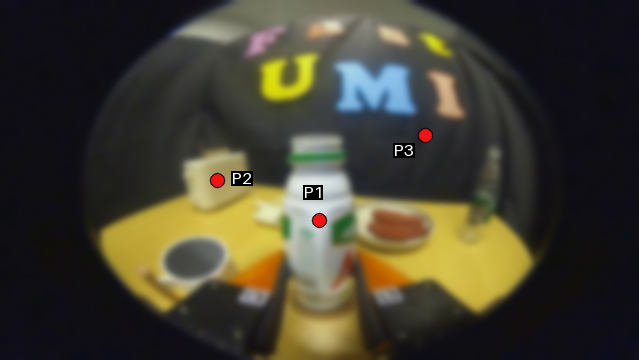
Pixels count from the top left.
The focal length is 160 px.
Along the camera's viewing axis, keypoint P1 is 9cm out.
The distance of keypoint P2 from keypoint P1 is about 52cm.
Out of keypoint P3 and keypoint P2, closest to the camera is keypoint P2.
